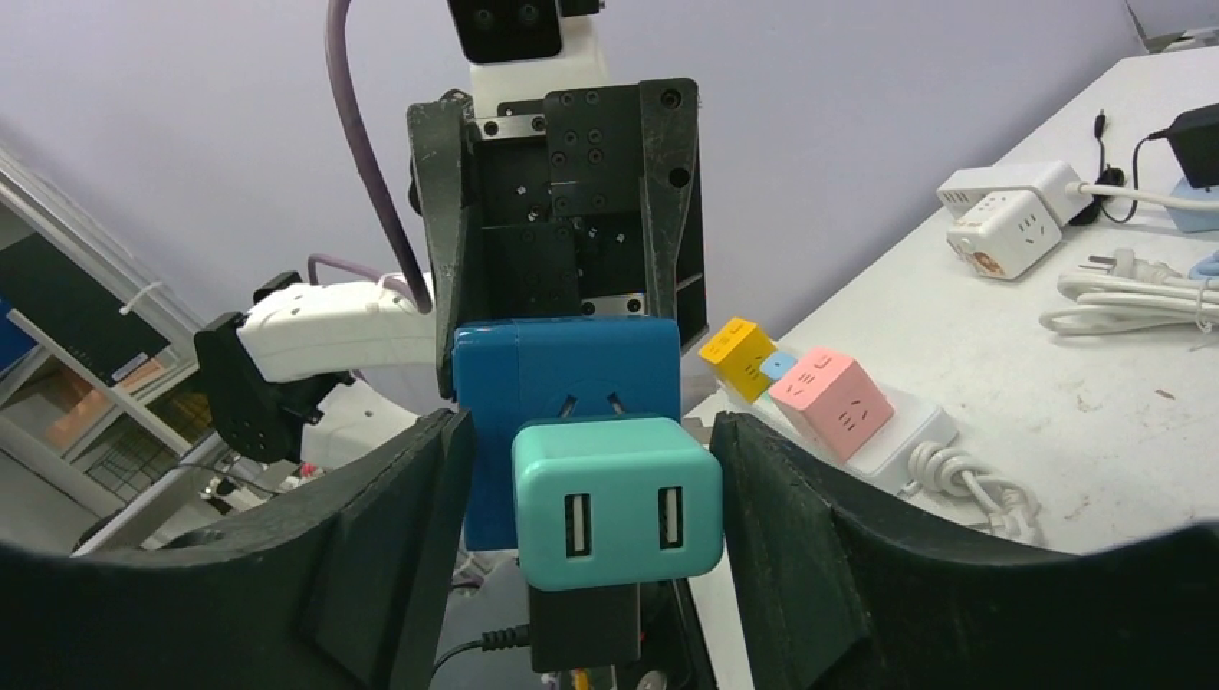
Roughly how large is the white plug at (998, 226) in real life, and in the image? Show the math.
True size ~ 7.0 cm
Endpoints: (979, 203), (1030, 265)
Size in pixels = sqrt((1030 - 979)**2 + (265 - 203)**2) = 80 px
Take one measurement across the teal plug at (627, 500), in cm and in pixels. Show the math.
True size ~ 3.6 cm
Endpoints: (516, 507), (720, 495)
Size in pixels = sqrt((720 - 516)**2 + (507 - 495)**2) = 204 px
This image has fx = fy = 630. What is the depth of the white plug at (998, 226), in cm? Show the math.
Depth = focal length * true size / size in pixels = 630 * 7.0 / 80 = 55.1 cm
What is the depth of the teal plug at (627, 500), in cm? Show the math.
Depth = focal length * true size / size in pixels = 630 * 3.6 / 204 = 11.1 cm
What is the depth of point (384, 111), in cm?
66.1
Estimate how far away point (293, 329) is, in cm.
43.2
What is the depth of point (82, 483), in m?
2.433
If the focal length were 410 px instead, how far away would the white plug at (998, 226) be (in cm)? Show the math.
Depth = focal length * true size / size in pixels = 410 * 7.0 / 80 = 35.9 cm
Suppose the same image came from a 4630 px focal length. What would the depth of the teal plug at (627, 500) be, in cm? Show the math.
Depth = focal length * true size / size in pixels = 4630 * 3.6 / 204 = 81.7 cm
